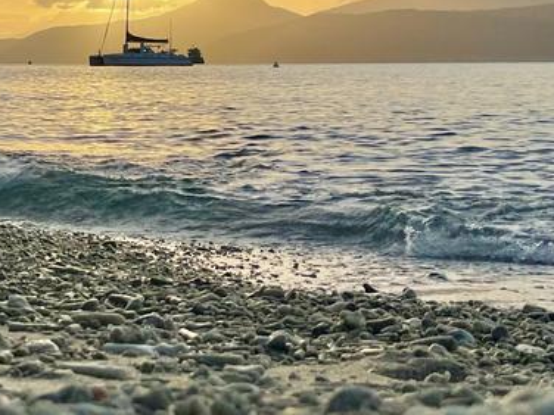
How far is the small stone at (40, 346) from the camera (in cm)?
653.9
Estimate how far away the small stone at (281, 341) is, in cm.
707.4
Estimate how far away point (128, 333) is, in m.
7.020
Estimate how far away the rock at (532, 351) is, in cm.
733.6
